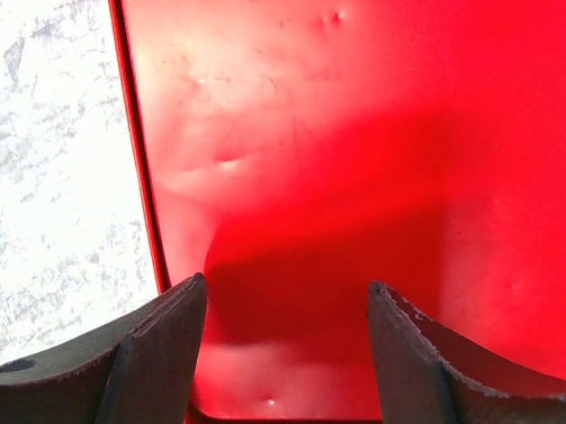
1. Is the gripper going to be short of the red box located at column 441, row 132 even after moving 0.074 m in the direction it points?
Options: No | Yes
No
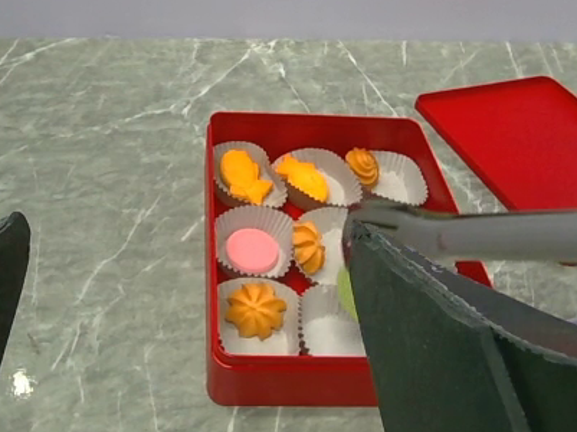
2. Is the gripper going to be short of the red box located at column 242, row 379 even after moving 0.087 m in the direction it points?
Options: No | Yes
No
